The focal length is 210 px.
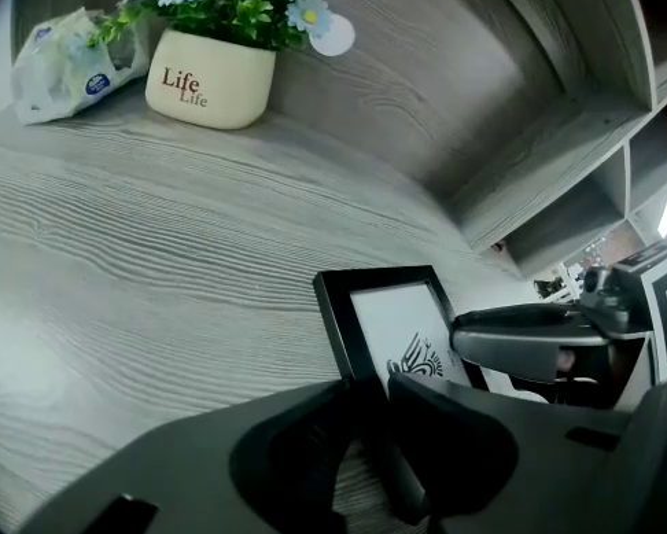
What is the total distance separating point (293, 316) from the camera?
115mm

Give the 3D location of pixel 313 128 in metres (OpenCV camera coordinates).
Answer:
(-0.032, -0.187, 0.254)

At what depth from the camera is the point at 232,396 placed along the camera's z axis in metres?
0.08

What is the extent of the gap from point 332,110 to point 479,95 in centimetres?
20.4

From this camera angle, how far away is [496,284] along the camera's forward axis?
0.26 m

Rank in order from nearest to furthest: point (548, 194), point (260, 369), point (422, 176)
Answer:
1. point (260, 369)
2. point (548, 194)
3. point (422, 176)

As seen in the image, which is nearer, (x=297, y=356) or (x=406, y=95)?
(x=297, y=356)

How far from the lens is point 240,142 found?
176mm

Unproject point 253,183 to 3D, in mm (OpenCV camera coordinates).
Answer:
(-64, -65, 155)

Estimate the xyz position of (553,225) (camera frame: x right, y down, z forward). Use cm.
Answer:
(50.3, -10.3, 31.2)

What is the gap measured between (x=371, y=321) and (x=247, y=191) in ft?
0.42

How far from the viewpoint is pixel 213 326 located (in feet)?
0.31

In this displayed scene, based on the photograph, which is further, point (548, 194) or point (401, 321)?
point (548, 194)

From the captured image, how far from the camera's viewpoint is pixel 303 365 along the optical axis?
10.2cm

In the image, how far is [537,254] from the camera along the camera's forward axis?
0.35 metres

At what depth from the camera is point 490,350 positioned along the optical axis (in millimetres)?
105

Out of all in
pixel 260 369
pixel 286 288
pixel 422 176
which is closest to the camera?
pixel 260 369

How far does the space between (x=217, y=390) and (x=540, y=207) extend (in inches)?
14.45

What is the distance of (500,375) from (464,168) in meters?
0.32

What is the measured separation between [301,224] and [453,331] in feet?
0.47

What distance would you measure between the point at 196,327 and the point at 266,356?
1.43 inches

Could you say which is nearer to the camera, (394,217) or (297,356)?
(297,356)

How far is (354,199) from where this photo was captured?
0.20 m
